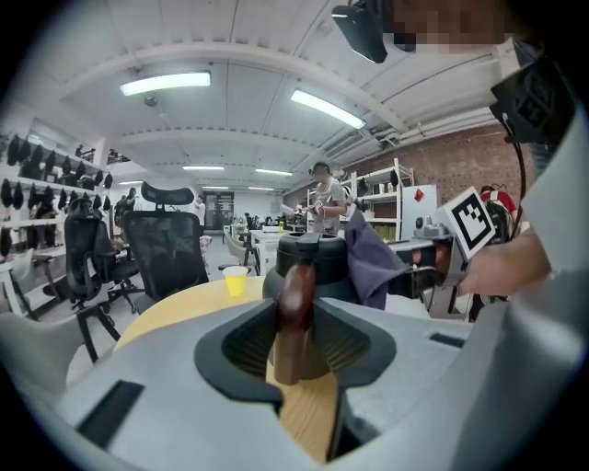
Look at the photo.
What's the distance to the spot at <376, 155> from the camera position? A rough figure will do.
2.7m
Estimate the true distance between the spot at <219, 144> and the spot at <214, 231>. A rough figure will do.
3.2m
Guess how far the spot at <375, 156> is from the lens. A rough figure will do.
2.7m
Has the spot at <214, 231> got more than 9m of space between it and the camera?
no
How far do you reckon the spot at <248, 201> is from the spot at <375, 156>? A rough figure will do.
4.4m
